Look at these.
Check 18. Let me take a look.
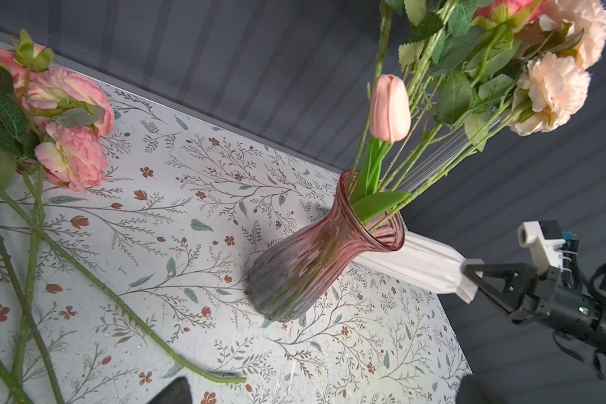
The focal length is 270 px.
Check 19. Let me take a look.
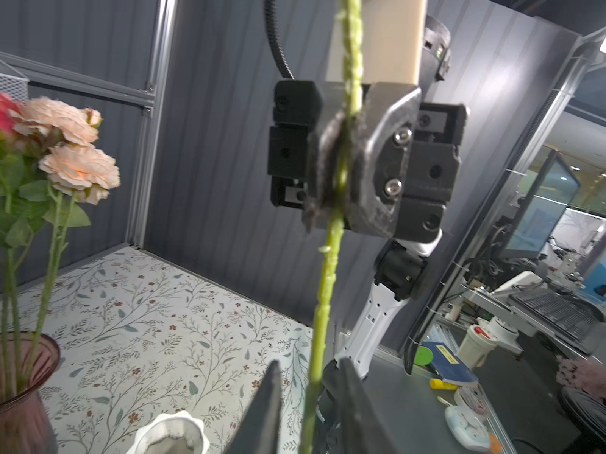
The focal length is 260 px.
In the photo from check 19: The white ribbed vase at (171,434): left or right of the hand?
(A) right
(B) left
B
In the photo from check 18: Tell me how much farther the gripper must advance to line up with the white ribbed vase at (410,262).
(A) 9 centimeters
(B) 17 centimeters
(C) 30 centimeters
C
